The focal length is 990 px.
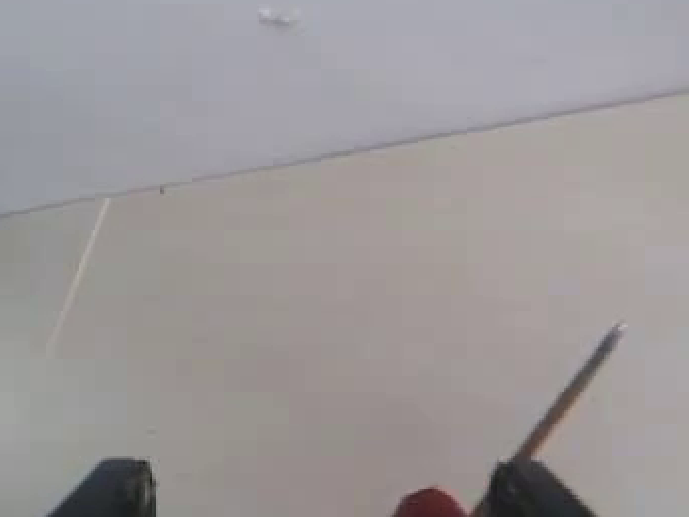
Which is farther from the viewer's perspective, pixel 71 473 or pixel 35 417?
pixel 35 417

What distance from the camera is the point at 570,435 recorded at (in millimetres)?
387

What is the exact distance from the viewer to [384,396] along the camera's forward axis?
485 millimetres

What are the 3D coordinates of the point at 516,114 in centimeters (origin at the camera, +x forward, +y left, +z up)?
(48.0, -8.2, 6.9)

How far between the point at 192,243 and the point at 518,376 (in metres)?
0.374

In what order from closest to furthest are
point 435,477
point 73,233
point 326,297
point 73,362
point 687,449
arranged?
1. point 687,449
2. point 435,477
3. point 326,297
4. point 73,362
5. point 73,233

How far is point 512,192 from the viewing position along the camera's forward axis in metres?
0.471

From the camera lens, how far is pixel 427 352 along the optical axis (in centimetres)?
47.4

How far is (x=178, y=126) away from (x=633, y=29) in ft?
1.161

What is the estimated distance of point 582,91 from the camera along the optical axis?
0.437 meters

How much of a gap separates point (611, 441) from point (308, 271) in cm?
25.7

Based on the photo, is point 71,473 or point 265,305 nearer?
point 265,305

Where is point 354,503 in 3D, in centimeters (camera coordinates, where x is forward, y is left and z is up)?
(47.3, -0.5, -11.6)

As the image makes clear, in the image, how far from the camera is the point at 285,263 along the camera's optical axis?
24.29 inches

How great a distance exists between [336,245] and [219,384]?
124 mm

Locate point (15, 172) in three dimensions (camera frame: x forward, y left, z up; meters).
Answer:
(0.958, 0.319, 0.083)

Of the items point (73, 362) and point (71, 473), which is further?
point (73, 362)

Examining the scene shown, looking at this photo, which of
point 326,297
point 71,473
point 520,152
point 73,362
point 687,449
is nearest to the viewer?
point 687,449

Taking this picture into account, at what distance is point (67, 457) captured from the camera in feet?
2.537

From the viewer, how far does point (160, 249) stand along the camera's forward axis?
0.786 meters

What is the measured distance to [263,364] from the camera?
589 mm

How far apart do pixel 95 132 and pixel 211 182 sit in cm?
9.3

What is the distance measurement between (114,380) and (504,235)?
401 mm
